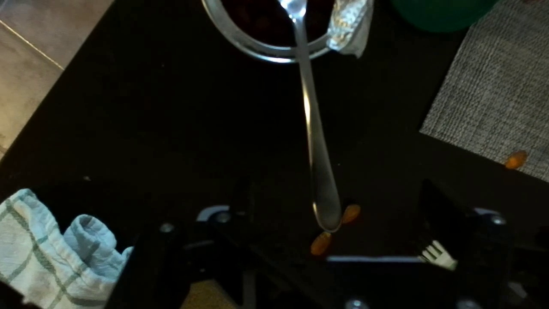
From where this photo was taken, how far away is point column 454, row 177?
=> 25.6 centimeters from the camera.
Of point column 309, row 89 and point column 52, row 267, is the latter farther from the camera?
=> yes
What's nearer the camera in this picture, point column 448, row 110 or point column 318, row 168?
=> Point column 318, row 168, it seems.
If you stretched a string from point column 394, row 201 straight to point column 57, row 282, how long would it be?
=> 25.3 centimeters
